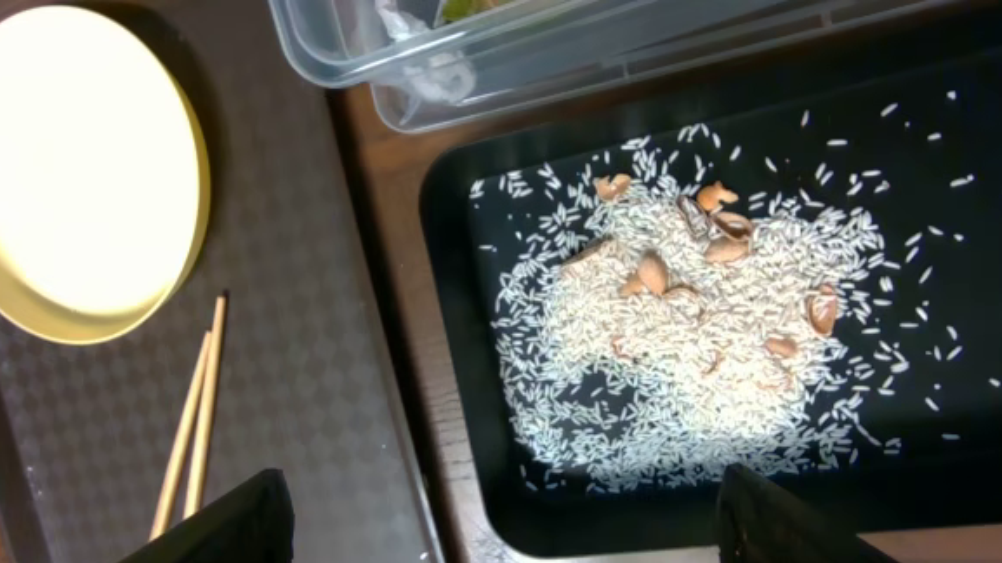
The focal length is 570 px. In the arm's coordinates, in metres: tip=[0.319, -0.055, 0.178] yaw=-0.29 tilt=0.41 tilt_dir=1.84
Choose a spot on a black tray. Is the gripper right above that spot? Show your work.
Black tray: pixel (971, 480)
Going straight down, the gripper lands at: (580, 350)
Error right in the picture ≈ 0.164 m
Error up in the picture ≈ -0.047 m
Picture right, in the arm's axes = (cos(yaw), sin(yaw)) = (cos(-0.29), sin(-0.29)) = (0.958, -0.286)
Picture up, in the arm's axes = (-sin(yaw), cos(yaw)) = (0.286, 0.958)
Move = error right × picture right + error up × picture up = 0.164 × (0.958, -0.286) + (-0.047) × (0.286, 0.958) = (0.144, -0.092) m
New position = tip + move = (0.319, -0.055) + (0.144, -0.092) = (0.463, -0.147) m
Length of the move = √(0.144² + (-0.092)²) = 0.171 m
Lined up (within 0.02 m)? 0.171 ≥ 0.02, so no
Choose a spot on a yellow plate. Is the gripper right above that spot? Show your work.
Yellow plate: pixel (75, 165)
Going straight down, the gripper lands at: (580, 350)
Error right in the picture ≈ -0.298 m
Error up in the picture ≈ 0.098 m
Picture right, in the arm's axes = (cos(yaw), sin(yaw)) = (cos(-0.29), sin(-0.29)) = (0.958, -0.286)
Picture up, in the arm's axes = (-sin(yaw), cos(yaw)) = (0.286, 0.958)
Move = error right × picture right + error up × picture up = -0.298 × (0.958, -0.286) + 0.098 × (0.286, 0.958) = (-0.257, 0.179) m
New position = tip + move = (0.319, -0.055) + (-0.257, 0.179) = (0.062, 0.124) m
Length of the move = √((-0.257)² + 0.179²) = 0.313 m
Lined up (within 0.02 m)? 0.313 ≥ 0.02, so no
